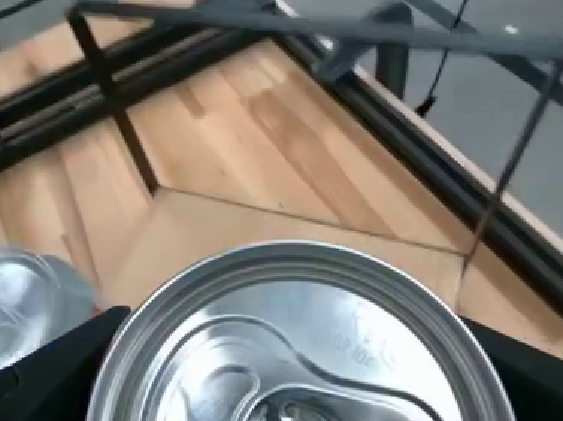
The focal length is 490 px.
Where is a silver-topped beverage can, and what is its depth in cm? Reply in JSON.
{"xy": [293, 387], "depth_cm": 6.7}
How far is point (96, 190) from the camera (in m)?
0.400
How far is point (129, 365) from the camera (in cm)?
7.2
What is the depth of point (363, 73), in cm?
39.5
